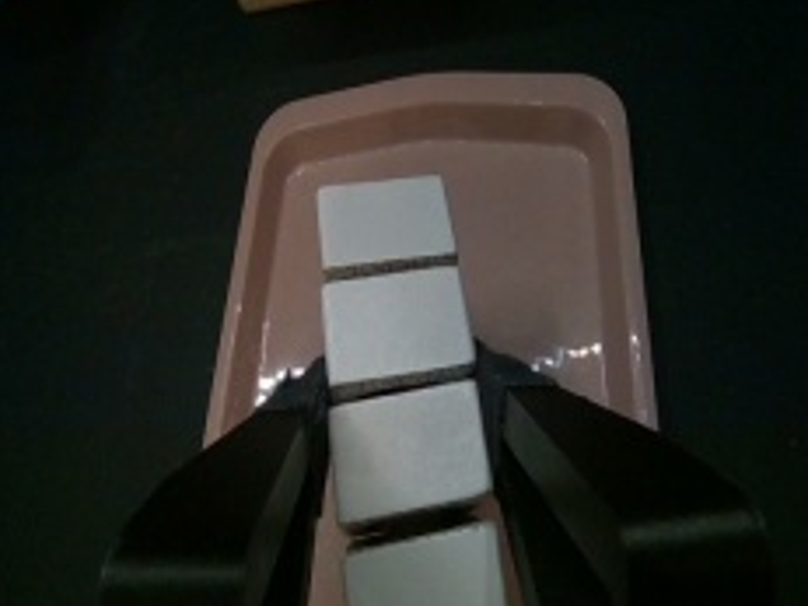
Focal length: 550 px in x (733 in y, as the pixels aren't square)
salmon-pink plate (x, y):
(592, 250)
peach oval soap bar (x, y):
not visible
